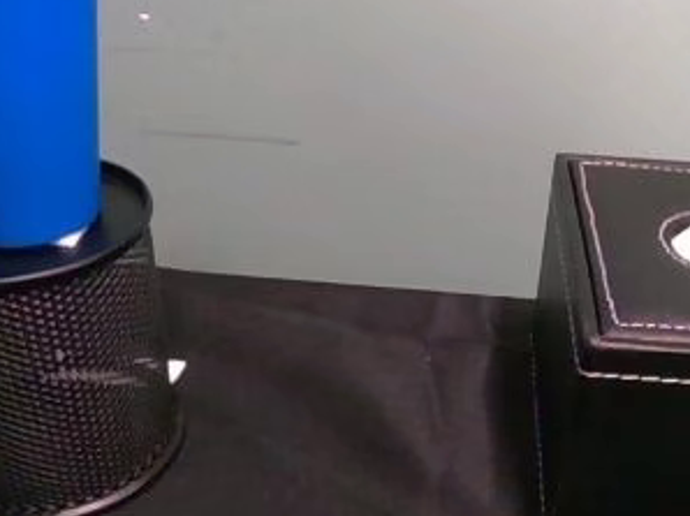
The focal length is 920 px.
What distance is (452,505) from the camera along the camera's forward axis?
0.314 metres

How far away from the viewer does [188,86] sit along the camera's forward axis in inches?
27.11

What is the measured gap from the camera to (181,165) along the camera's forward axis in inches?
28.51

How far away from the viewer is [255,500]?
1.039 feet

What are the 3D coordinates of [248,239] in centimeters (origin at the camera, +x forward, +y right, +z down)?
(75.0, -7.7, -1.5)

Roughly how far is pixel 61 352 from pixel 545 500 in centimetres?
15.8

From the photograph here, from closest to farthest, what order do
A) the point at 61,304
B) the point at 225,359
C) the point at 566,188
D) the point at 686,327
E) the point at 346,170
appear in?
1. the point at 686,327
2. the point at 61,304
3. the point at 566,188
4. the point at 225,359
5. the point at 346,170

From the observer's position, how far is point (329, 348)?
39.1 centimetres

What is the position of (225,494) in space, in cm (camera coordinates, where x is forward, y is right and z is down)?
(31.9, -4.1, 8.2)

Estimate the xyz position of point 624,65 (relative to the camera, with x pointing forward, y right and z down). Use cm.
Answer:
(62.3, 19.5, -13.4)

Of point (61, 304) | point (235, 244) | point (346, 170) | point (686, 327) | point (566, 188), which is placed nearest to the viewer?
point (686, 327)

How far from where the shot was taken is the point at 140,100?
70.1cm

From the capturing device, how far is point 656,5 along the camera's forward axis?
23.53 inches

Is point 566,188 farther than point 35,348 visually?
Yes

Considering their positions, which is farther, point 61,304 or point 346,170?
point 346,170

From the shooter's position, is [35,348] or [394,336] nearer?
[35,348]

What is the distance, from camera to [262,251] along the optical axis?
753 mm

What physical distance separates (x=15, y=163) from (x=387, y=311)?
19.8 cm

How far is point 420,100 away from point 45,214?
0.427 meters

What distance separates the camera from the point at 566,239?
0.301 meters

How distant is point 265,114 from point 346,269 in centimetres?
14.5

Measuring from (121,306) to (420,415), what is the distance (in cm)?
12.8

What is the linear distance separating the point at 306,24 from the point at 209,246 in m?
0.210
